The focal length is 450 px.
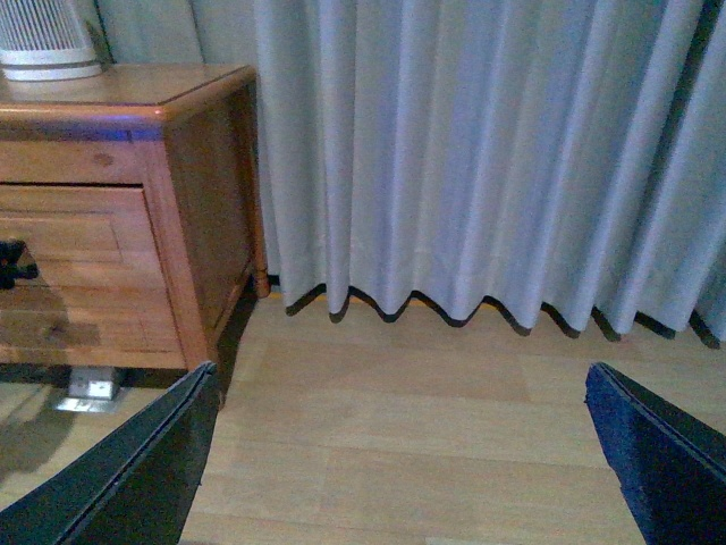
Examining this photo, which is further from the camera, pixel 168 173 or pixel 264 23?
pixel 264 23

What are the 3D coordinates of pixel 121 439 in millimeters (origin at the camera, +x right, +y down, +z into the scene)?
(-40, 27, 74)

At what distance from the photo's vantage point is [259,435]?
75.3cm

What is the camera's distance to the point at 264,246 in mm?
953

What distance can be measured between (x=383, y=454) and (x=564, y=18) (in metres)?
0.728

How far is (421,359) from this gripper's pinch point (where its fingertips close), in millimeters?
847

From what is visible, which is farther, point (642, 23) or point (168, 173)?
point (642, 23)

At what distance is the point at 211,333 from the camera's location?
0.656 m

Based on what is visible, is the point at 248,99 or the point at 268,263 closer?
the point at 248,99

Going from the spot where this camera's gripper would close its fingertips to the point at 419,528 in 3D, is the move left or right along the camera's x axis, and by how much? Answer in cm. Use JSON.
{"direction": "right", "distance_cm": 6.9}

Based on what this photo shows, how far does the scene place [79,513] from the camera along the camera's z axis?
60 millimetres

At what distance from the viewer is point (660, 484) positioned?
0.080 meters

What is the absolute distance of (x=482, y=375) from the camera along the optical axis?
88.9 cm

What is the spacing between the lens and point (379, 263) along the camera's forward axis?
93.0 centimetres

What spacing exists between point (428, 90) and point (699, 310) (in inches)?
30.23

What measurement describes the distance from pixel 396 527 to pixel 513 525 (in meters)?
0.162

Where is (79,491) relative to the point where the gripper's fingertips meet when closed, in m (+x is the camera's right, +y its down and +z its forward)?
(-0.048, 0.008, -0.037)

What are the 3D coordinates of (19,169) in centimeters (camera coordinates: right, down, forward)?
(-40.0, -12.6, 52.1)

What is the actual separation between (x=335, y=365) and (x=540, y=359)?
42.4 centimetres

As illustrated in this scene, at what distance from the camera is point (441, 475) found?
69.0cm

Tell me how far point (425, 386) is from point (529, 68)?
0.579m

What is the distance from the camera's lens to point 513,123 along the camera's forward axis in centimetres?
75.7

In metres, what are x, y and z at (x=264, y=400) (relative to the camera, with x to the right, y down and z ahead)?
(-0.179, 0.223, 0.822)

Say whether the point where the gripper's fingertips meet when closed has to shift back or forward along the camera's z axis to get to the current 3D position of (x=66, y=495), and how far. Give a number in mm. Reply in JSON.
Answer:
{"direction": "back", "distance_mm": 37}

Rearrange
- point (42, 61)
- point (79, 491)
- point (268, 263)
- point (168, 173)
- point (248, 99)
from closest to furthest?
point (79, 491) → point (168, 173) → point (42, 61) → point (248, 99) → point (268, 263)

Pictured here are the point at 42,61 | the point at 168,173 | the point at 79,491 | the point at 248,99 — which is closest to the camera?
the point at 79,491
